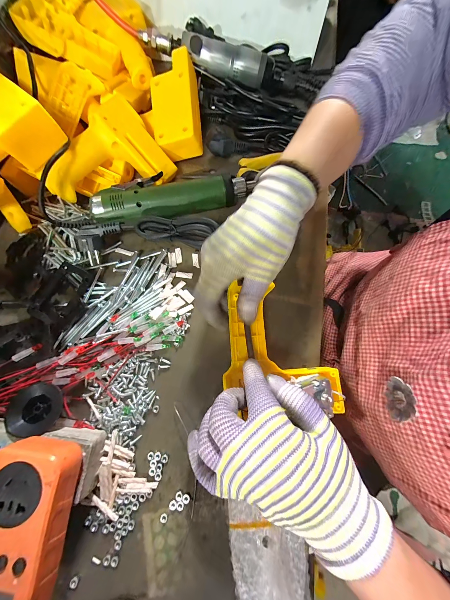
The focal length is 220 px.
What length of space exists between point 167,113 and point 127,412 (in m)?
0.39

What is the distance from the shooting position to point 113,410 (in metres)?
0.24

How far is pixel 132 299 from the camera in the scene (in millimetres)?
273

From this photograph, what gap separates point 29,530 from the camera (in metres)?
0.16

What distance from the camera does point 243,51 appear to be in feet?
1.03

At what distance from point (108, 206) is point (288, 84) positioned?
33.8 cm

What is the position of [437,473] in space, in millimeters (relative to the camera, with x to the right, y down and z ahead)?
(160, 130, 162)

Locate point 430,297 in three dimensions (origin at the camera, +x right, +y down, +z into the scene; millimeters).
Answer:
(169, -2, 178)

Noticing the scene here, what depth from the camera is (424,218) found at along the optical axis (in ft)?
3.93

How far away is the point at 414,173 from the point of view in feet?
4.05

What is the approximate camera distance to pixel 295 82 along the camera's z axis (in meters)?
0.34

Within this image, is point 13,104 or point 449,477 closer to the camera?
point 449,477

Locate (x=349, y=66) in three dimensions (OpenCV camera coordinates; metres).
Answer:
(0.108, -0.203, 0.188)

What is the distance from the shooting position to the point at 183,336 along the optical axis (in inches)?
10.39

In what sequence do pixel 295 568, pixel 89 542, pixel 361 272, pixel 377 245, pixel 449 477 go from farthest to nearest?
pixel 377 245 > pixel 361 272 > pixel 89 542 > pixel 295 568 > pixel 449 477

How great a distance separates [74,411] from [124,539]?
5.21 inches

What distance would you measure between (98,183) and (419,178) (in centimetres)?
170.1

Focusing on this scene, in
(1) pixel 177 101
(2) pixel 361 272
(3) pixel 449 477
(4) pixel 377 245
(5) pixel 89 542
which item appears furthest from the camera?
(4) pixel 377 245

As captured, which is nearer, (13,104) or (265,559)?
(265,559)

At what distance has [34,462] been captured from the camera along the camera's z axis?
0.558ft

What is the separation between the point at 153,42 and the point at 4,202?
0.31 m

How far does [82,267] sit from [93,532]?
28.7 cm

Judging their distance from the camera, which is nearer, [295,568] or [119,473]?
[295,568]
